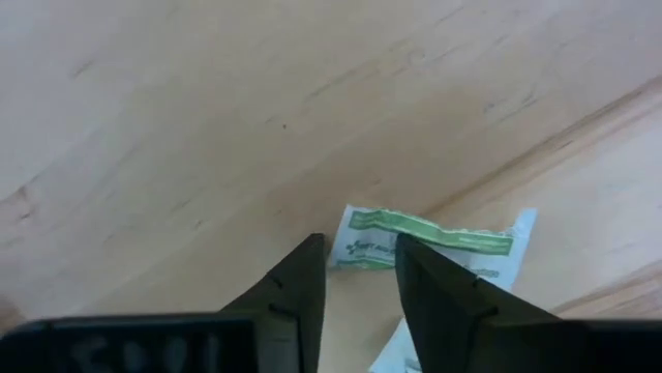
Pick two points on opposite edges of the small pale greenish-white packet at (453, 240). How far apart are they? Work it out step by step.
True span ~ 6.0 cm
Opposite edges: (339, 225), (524, 250)
Apparent span = sqrt((524 - 339)**2 + (250 - 225)**2) = 187 px
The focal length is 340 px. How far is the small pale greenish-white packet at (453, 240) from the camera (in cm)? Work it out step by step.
Distance = focal length * true span / apparent span = 340 * 6.0 / 187 = 10.9 cm
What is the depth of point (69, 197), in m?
0.106
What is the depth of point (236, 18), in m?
0.090
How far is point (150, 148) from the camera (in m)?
0.101
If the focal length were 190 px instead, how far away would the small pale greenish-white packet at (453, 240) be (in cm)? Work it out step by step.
Distance = focal length * true span / apparent span = 190 * 6.0 / 187 = 6.1 cm
